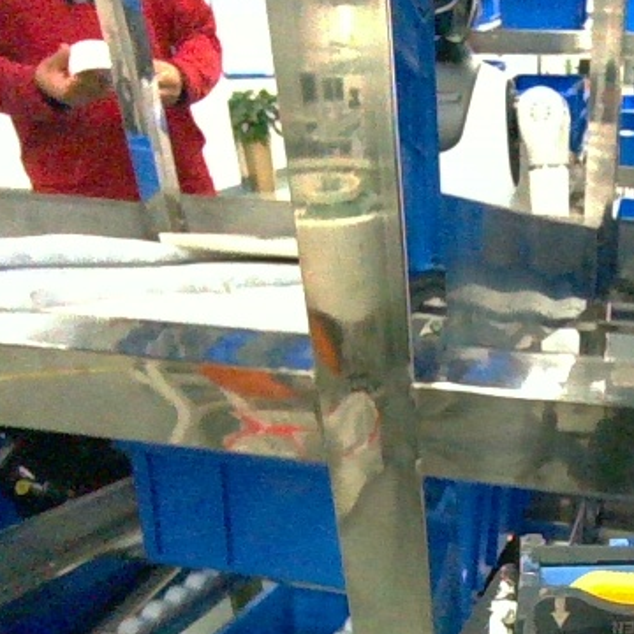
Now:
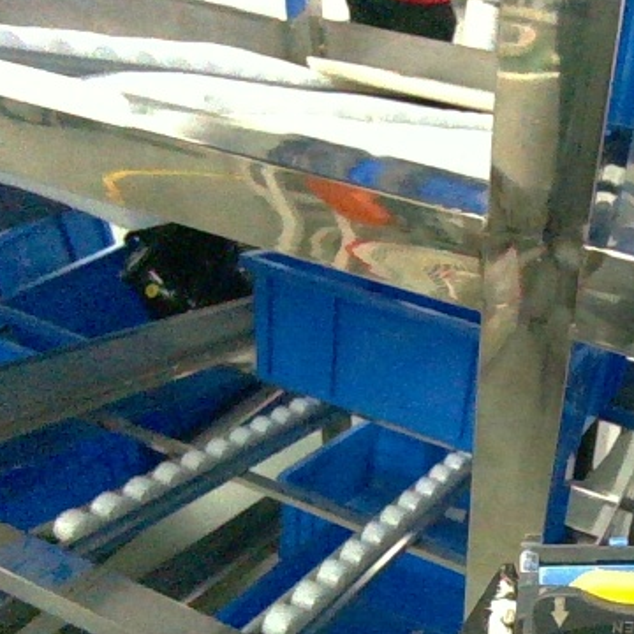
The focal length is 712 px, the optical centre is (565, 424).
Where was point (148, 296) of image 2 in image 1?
[19, 494]
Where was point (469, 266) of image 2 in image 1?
[306, 423]
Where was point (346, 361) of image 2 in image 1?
[240, 526]
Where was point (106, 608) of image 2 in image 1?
out of view
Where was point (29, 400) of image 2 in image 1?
out of view
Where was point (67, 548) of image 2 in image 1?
out of view
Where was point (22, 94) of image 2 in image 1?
out of view
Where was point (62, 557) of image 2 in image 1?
out of view
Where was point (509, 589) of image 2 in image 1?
on the gripper
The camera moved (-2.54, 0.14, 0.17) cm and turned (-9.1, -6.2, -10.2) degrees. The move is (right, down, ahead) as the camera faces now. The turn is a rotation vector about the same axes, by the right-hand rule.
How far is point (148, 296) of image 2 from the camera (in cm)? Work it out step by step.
Match in image 1: (19, 494)
Lens distortion: too large to triangulate
Estimated depth: about 121.2 cm
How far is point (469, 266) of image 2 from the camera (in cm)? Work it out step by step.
Match in image 1: (306, 423)
Lens distortion: small
With the camera's turn undone = (306, 423) rotated by (9.1, 6.2, 10.2) degrees = (400, 273)
Disparity in x = 400 - 469 = -69 px
Pixels from centre = 400 - 565 = -165 px
Depth = (focal length * move right - pixels from centre * move ahead) / disparity = (712 * (-2.54) - (-165) * 0.17) / (-69) = (-1808.48 - (-28.05)) / (-69) = -1780.43 / (-69) = 25.8 cm
